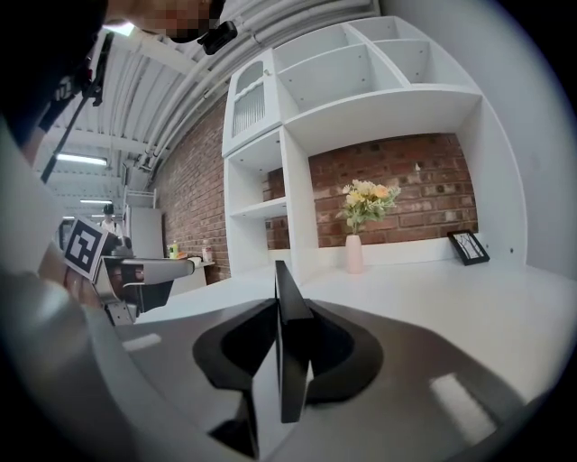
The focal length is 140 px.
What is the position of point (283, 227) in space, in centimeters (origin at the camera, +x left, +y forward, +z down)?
(2.8, 72.9, -1.3)

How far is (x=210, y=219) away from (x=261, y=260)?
723mm

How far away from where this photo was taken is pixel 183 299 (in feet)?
0.96

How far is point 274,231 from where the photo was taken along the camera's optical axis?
75.7cm

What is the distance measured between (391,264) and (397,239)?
0.446 feet

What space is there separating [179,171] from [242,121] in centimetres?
163.3

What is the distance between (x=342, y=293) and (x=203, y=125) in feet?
6.50

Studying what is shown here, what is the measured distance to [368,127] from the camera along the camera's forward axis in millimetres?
375

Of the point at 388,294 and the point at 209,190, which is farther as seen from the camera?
the point at 209,190

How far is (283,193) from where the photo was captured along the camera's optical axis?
0.72m

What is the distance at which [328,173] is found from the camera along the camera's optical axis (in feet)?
1.99

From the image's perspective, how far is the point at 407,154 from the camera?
1.440 ft

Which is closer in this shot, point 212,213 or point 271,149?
point 271,149

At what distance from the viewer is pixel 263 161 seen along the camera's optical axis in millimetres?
559

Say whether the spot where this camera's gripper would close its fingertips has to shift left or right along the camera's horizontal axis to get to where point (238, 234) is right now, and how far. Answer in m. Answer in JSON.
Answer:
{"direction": "left", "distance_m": 0.192}

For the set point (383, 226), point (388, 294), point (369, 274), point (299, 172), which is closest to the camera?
point (388, 294)

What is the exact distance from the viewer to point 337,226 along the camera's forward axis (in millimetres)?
598

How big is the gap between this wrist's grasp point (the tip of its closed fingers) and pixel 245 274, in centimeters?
44.1

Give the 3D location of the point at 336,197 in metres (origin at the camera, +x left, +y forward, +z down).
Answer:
(-0.220, 0.596, -0.151)

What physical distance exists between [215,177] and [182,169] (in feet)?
2.90

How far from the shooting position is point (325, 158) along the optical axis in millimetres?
609

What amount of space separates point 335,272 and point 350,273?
0.05m

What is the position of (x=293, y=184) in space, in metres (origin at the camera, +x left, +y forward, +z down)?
(-0.014, 0.388, -0.134)

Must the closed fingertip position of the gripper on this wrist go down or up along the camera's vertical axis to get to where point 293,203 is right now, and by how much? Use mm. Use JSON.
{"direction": "up", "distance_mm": 127}

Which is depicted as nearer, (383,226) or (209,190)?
(383,226)

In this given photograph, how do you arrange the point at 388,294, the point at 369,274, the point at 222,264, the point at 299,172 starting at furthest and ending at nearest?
the point at 222,264 → the point at 299,172 → the point at 369,274 → the point at 388,294

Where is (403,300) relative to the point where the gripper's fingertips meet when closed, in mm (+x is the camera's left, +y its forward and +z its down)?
(-232, 96, 86)
